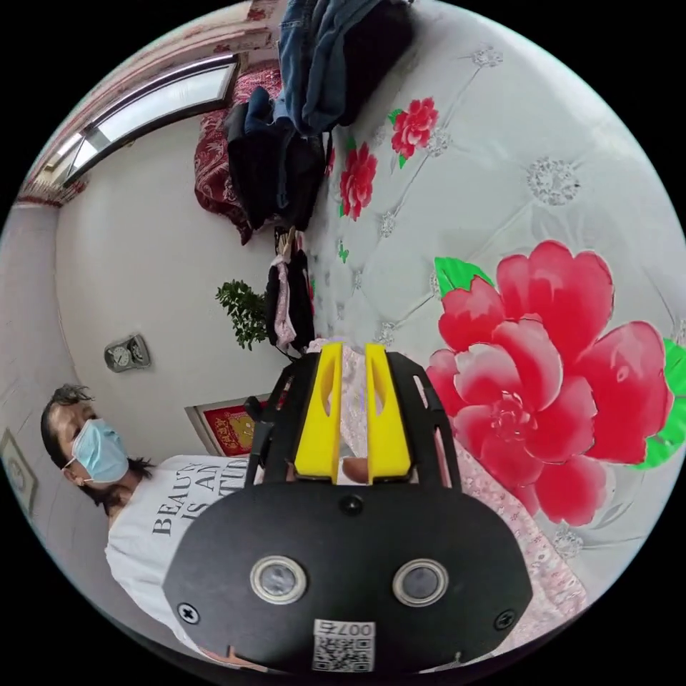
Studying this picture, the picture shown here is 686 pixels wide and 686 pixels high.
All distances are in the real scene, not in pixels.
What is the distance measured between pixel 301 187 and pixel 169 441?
261.3 cm

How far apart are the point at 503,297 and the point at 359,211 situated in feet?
0.835

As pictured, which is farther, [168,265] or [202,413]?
[202,413]

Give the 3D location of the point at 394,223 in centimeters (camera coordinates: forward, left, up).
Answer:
(19.4, -6.0, 14.2)

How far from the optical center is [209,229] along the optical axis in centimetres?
109.8

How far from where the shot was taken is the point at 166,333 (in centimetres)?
126.9

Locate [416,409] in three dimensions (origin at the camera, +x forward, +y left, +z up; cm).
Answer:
(7.7, -3.1, -2.4)

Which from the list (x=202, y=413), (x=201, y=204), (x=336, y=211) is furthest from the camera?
(x=202, y=413)

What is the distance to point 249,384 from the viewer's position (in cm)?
162.0

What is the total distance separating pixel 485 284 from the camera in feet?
0.363

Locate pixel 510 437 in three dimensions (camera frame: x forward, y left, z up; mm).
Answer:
(99, -115, -59)

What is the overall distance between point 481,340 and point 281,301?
0.670m

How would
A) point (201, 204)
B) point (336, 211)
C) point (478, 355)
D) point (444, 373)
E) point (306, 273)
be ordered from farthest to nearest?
1. point (201, 204)
2. point (306, 273)
3. point (336, 211)
4. point (444, 373)
5. point (478, 355)

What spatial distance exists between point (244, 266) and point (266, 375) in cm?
89.2

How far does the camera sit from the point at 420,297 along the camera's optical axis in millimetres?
180

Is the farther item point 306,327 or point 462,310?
point 306,327

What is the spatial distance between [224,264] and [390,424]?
1573 mm

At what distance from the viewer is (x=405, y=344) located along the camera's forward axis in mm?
216

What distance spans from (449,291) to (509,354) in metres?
0.069

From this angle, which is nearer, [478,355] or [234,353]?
[478,355]

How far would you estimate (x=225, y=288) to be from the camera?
2.961 feet

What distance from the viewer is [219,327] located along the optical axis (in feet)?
4.530

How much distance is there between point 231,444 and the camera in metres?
2.065
